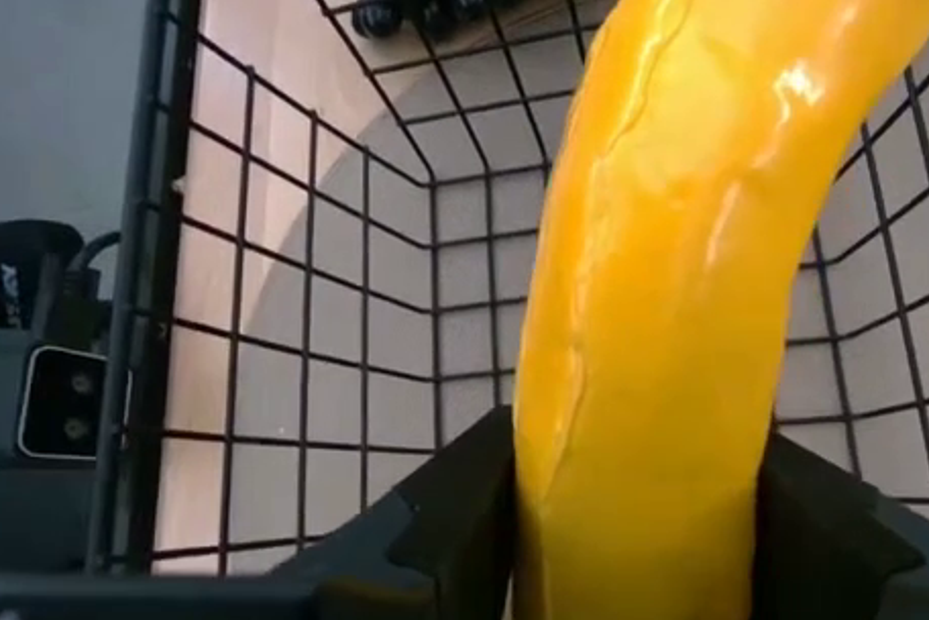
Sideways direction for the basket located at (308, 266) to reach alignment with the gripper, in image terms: right.
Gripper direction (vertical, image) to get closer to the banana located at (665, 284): up.
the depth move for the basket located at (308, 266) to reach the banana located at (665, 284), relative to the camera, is closer
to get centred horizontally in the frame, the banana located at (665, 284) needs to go left.
